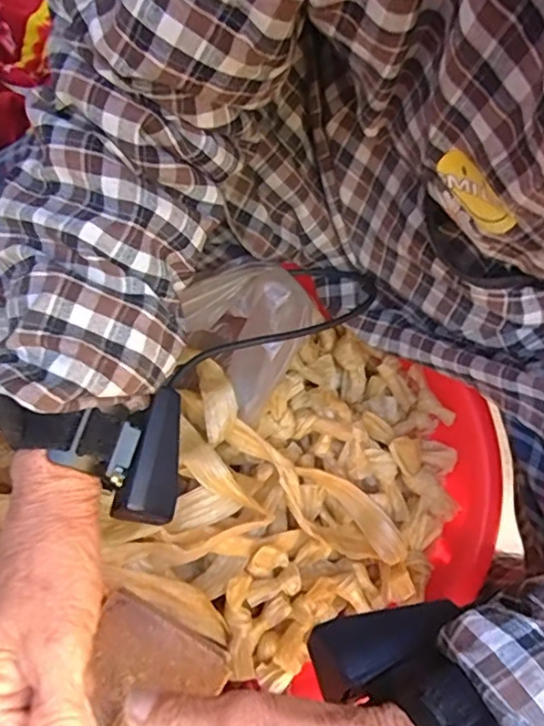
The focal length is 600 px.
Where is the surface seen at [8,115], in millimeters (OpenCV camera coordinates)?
(-245, -231, 537)

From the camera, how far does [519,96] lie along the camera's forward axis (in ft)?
0.639

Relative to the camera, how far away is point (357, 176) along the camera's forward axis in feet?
1.260

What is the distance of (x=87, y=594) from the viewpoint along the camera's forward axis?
0.253m

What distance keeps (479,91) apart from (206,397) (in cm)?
26.8

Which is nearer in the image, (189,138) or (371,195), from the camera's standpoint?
(189,138)

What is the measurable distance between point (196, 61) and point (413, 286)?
0.203m

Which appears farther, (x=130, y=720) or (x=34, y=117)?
(x=34, y=117)

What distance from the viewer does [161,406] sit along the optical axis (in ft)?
1.061

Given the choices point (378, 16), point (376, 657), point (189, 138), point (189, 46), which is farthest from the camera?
point (189, 138)

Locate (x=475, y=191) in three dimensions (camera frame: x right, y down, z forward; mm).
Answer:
(88, -75, 261)

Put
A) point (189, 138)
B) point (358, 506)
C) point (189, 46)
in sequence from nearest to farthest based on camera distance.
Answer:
point (189, 46) < point (189, 138) < point (358, 506)

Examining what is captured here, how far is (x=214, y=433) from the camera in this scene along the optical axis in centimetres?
41.5

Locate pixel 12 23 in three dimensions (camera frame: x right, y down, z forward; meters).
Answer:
(-0.273, -0.358, 0.603)

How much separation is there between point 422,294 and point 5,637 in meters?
0.290

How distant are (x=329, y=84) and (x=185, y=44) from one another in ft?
0.528

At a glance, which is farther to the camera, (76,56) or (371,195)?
(371,195)

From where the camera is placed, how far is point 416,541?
0.468m

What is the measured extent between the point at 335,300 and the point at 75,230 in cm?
22.4

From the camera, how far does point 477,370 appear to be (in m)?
0.380

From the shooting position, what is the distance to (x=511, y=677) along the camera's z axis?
0.224 m

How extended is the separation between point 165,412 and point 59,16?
0.662 ft

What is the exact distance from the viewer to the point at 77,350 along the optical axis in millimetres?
264
